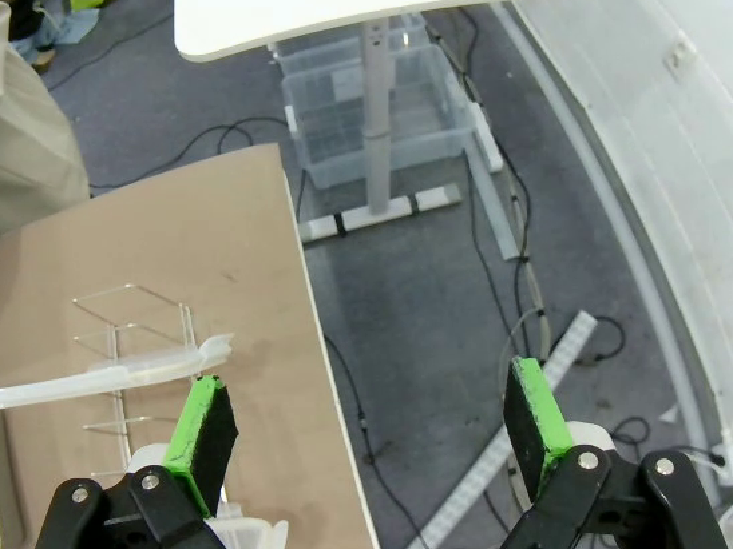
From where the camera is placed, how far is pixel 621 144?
1333mm

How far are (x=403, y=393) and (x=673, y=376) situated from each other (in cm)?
82.6

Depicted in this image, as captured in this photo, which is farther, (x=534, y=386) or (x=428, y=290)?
(x=428, y=290)

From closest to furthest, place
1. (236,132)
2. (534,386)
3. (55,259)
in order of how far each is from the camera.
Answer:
(534,386)
(55,259)
(236,132)

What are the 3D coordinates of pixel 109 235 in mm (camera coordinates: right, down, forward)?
(-284, -42, 485)

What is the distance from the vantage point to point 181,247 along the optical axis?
47.5 centimetres

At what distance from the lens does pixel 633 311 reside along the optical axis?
1.318 m

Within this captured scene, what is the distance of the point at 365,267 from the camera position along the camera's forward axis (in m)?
1.396

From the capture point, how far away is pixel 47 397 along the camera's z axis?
27.4 cm

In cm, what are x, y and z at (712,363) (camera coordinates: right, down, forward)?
(98.0, 25.6, 112.1)

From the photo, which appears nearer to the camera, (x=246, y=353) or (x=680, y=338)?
(x=246, y=353)

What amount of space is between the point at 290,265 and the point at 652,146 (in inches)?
46.73

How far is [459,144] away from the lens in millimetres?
1477

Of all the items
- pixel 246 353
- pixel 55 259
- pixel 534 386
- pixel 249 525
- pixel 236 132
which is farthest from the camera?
pixel 236 132

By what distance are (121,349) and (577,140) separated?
149.7cm

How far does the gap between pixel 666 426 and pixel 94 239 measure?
147.7 centimetres

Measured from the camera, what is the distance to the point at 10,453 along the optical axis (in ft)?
1.338

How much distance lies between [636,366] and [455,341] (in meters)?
0.559

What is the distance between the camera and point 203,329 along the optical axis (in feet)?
1.463

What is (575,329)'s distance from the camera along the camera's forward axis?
130.1 cm

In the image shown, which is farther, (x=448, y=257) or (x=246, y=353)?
(x=448, y=257)

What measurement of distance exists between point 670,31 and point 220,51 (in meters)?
1.056

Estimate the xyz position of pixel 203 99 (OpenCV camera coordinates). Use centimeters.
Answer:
(-58.7, -62.8, 161.1)
